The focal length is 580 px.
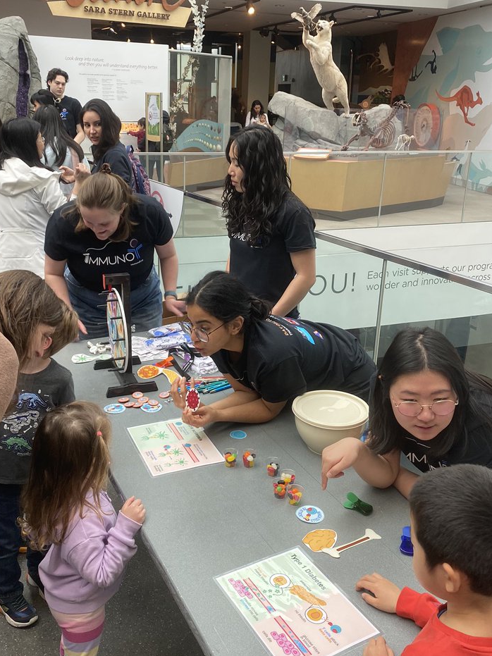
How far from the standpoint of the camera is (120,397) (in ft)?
6.06

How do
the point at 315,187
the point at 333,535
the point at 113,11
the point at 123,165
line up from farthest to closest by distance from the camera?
the point at 113,11 → the point at 315,187 → the point at 123,165 → the point at 333,535

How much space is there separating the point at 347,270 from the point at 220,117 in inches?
228

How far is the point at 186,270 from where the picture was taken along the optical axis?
4.22 metres

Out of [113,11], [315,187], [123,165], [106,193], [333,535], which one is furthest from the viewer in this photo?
[113,11]

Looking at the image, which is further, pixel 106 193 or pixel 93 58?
pixel 93 58

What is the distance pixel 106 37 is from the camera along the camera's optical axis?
1413cm

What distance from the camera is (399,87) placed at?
49.4 feet

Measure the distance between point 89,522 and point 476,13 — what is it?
541 inches

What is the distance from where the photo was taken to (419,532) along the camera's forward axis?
0.92 m

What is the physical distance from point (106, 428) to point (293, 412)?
560 millimetres

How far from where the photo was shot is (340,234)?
654 cm

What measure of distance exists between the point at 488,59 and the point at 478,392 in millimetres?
12729

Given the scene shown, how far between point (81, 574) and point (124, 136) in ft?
25.2

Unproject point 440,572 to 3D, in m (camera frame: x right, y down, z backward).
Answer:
(0.29, 0.36, -0.89)

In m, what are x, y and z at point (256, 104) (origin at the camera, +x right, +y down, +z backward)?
(0.18, -3.64, -9.31)

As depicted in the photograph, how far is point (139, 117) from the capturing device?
829cm

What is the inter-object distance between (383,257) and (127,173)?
5.08ft

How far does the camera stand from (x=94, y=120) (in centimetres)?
316

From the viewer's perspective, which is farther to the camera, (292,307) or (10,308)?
(292,307)

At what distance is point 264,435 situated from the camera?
5.47ft

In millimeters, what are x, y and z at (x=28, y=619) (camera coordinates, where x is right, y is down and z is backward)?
(-685, 915, -1819)

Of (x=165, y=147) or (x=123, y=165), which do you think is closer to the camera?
(x=123, y=165)
